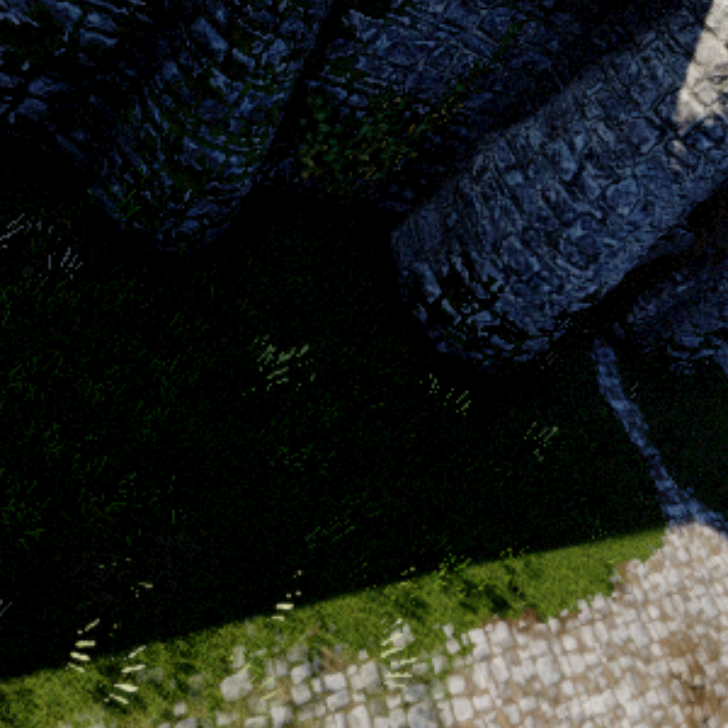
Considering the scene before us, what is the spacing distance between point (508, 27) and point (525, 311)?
18.8 ft

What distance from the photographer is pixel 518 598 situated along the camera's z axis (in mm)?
14361

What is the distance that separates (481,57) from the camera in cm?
1430

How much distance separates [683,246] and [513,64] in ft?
20.0

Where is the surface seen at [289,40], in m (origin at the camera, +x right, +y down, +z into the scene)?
(-1.14, -5.02, 11.34)

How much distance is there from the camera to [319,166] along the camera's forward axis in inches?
624

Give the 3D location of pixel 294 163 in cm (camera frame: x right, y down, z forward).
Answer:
(-141, -420, 1563)

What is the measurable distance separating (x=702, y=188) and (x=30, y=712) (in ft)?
41.5

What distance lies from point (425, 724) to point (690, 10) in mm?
12119

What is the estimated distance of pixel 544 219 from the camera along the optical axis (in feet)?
47.1

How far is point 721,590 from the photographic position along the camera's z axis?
1804 centimetres

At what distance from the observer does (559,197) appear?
14.1m

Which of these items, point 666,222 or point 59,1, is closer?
point 59,1

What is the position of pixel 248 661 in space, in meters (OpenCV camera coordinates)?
(-1.44, 3.69, 11.23)

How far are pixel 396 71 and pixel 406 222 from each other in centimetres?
421

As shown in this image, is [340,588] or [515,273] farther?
[515,273]

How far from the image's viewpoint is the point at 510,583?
14436mm

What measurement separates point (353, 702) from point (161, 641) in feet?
9.41

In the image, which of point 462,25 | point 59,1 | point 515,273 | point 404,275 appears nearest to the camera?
point 59,1

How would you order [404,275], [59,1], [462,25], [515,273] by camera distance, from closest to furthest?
[59,1], [462,25], [515,273], [404,275]

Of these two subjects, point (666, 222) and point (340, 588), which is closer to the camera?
point (340, 588)

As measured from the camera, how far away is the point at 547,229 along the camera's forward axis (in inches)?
567

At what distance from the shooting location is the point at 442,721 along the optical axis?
12.5 metres
